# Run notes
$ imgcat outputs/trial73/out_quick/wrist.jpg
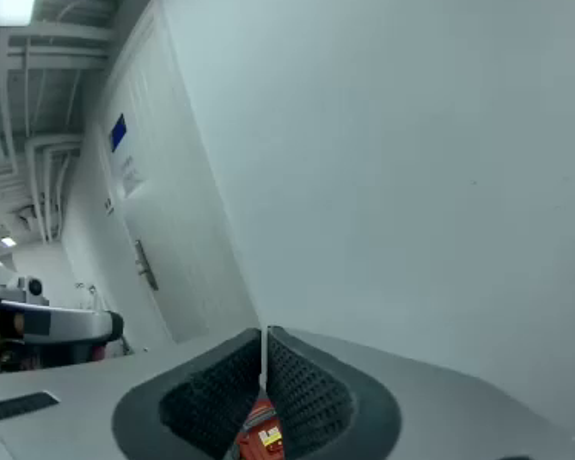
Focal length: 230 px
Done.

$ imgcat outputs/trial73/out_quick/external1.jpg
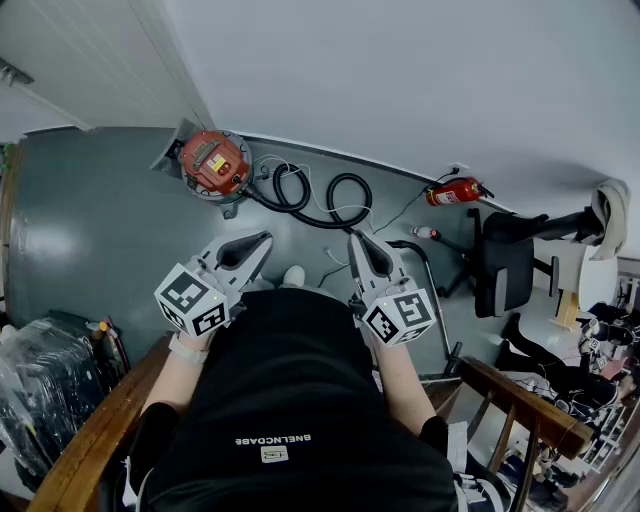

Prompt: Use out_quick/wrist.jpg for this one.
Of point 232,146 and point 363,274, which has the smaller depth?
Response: Point 363,274

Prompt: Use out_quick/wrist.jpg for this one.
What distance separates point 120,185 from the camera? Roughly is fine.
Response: Approx. 52 inches

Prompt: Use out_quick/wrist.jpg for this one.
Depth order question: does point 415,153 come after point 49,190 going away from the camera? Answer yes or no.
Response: No

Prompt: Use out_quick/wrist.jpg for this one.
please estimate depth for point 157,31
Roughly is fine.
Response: Approx. 28 inches

